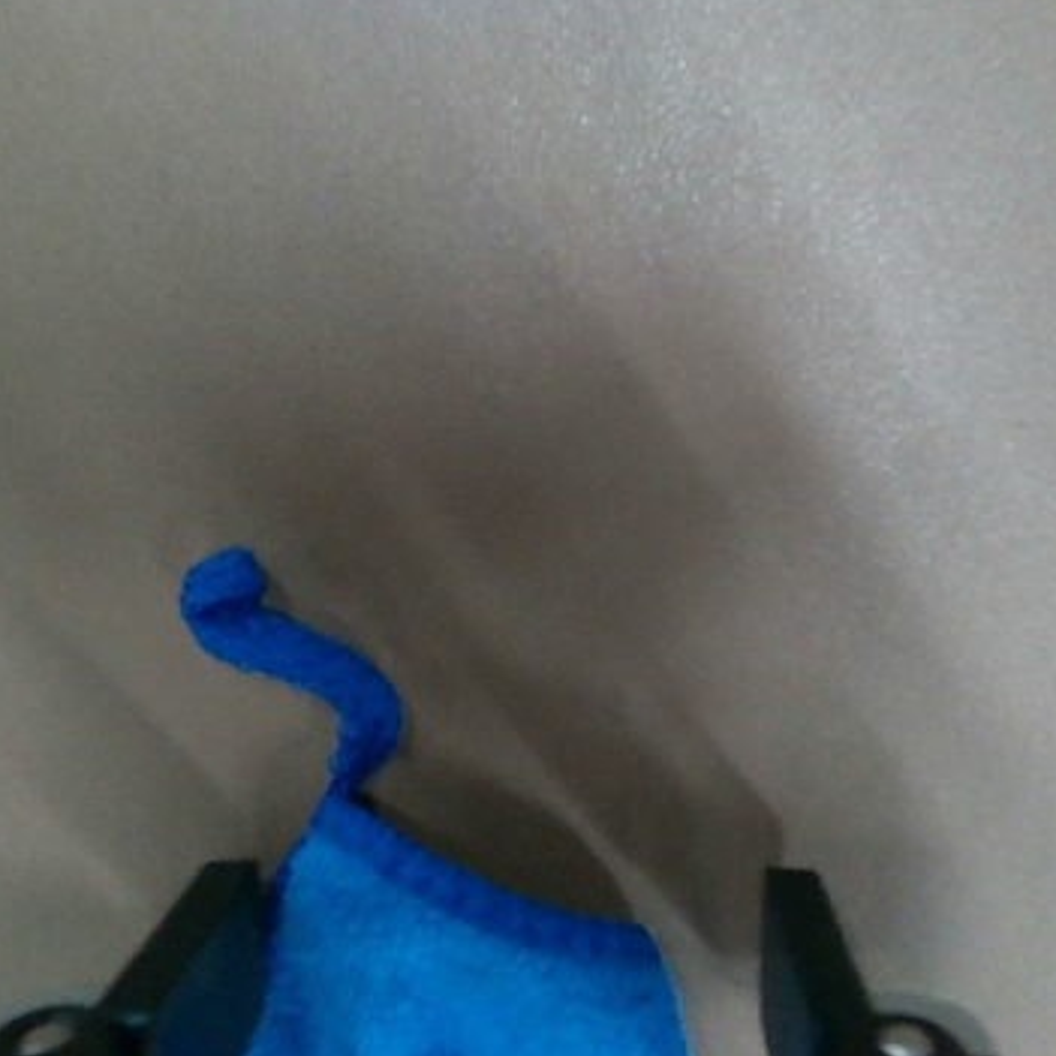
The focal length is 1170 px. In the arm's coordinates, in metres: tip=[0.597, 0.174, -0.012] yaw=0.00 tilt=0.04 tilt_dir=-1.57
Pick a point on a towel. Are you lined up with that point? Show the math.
Towel: at (464, 1045)
Going straight down, the gripper lands at: (520, 918)
Offset right in the image ≈ -0.007 m
Offset up in the image ≈ -0.007 m
Image right, in the arm's axes = (cos(yaw), sin(yaw)) = (cos(0.00), sin(0.00)) = (1.000, 0.000)
Image up, in the arm's axes = (-sin(yaw), cos(yaw)) = (0.000, 1.000)
Move = offset right × image right + offset up × image up = -0.007 × (1.000, 0.000) + (-0.007) × (0.000, 1.000) = (-0.007, -0.007) m
New position = tip + move = (0.597, 0.174) + (-0.007, -0.007) = (0.590, 0.167) m
Distance to move = √((-0.007)² + (-0.007)²) = 0.010 m
Lined up (within 0.02 m)? 0.010 < 0.02, so yes
